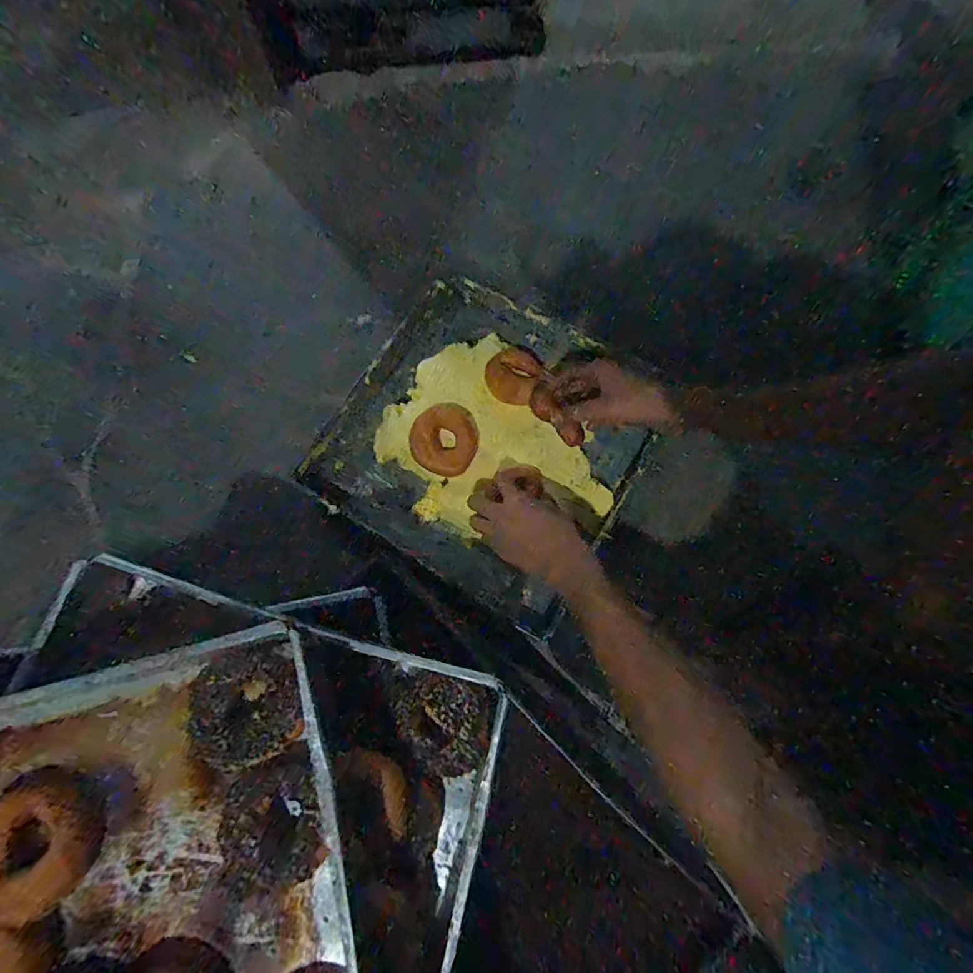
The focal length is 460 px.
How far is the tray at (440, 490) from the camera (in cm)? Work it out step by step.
Edges: (362, 374), (605, 533)
Real size ≈ 39.2 cm
Size in pixels = √((605 - 362)² + (533 - 374)²) = 290 px
Distance = focal length × real size / size in pixels = 460 × 39.2 / 290 = 62.2 cm
